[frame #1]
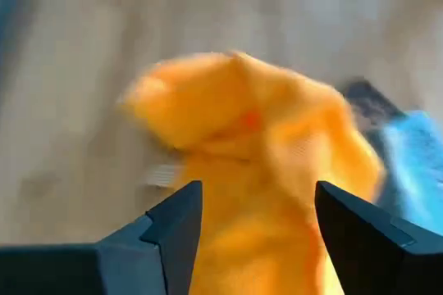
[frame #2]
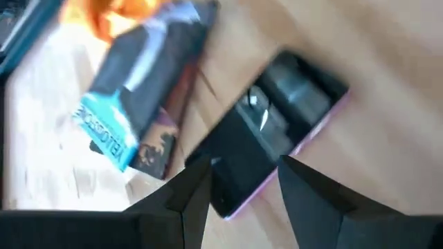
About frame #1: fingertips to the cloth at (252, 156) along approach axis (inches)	3
